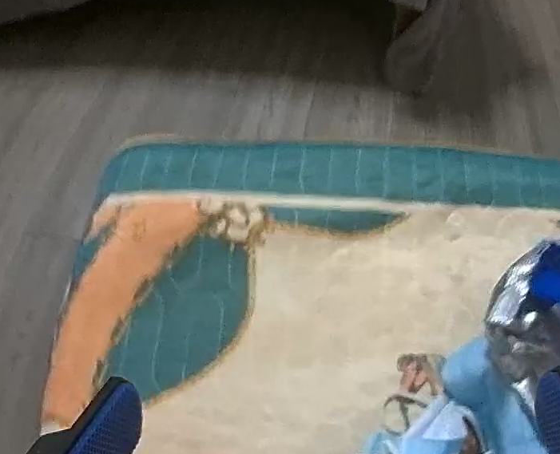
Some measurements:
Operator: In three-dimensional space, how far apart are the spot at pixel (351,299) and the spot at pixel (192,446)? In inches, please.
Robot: 5 inches.
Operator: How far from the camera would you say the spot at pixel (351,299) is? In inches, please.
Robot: 11 inches.
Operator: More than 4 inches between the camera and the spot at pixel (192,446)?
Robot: Yes.
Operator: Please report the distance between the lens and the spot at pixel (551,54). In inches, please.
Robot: 30 inches.
